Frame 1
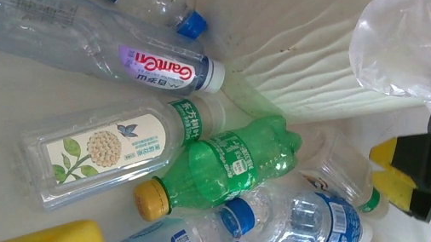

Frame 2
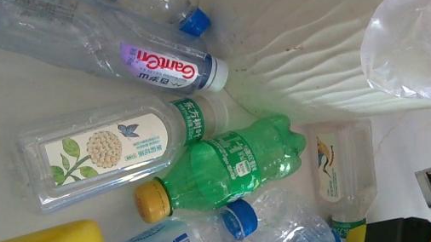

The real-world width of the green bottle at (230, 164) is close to 2.1 inches.
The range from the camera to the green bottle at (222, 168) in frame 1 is 10.7 inches.
